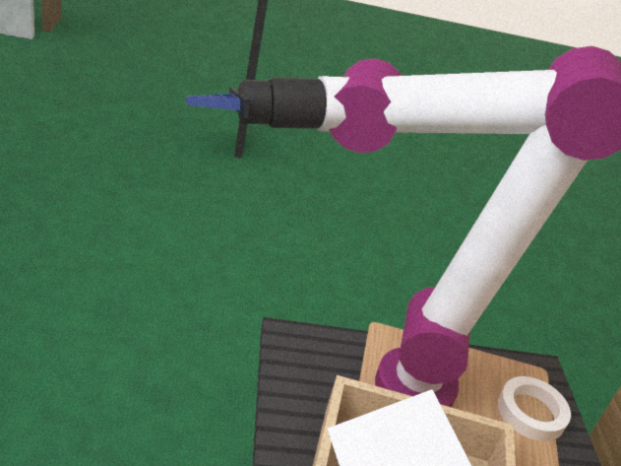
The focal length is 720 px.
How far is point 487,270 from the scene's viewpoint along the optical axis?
94.0 cm

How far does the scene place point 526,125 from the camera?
85.3 cm

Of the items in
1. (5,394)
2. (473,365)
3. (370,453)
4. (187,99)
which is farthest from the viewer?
(5,394)

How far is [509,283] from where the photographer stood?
273.7 centimetres

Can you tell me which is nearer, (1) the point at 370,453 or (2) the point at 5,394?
(1) the point at 370,453

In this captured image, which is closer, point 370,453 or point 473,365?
point 370,453

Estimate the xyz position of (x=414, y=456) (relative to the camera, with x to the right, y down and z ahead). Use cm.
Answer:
(12.0, 25.6, 82.2)

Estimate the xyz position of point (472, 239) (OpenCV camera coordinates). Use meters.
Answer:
(0.214, 0.009, 0.944)

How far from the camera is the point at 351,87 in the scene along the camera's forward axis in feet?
3.121

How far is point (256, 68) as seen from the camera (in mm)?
2851

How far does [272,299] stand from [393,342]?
121.1 cm

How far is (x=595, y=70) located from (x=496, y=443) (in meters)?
0.538

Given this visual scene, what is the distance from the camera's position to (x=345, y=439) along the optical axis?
2.829 ft

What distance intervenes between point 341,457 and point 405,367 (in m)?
0.232

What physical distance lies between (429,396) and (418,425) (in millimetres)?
43

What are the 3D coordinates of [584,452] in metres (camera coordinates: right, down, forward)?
(0.422, 0.338, 1.095)

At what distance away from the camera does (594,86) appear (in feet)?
2.512

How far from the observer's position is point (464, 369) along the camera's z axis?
3.343 feet

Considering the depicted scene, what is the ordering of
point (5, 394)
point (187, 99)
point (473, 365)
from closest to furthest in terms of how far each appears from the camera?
1. point (187, 99)
2. point (473, 365)
3. point (5, 394)

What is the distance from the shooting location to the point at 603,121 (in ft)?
2.572

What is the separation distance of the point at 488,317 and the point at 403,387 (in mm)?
1539

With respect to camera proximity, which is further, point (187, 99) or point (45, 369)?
point (45, 369)

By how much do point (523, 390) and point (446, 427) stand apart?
37.5 cm
